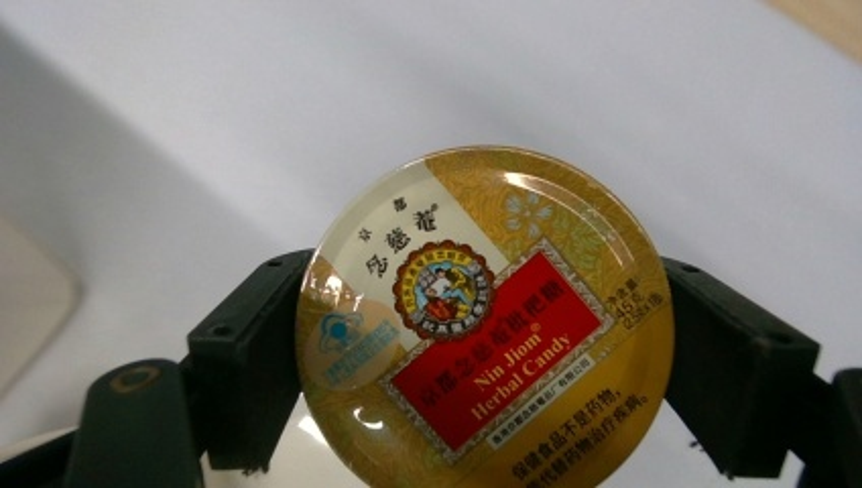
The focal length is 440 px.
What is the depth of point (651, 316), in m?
0.080
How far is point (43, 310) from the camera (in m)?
0.194
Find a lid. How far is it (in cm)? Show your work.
Position in the image: (486, 318)
Endpoints: (297, 316), (671, 316)
Size in the image = 671 - 297 = 374 px
Real size ≈ 6.8 cm
Depth = focal length × real size / size in the image = 440 × 6.8 / 374 = 8.0 cm
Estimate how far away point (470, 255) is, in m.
0.080
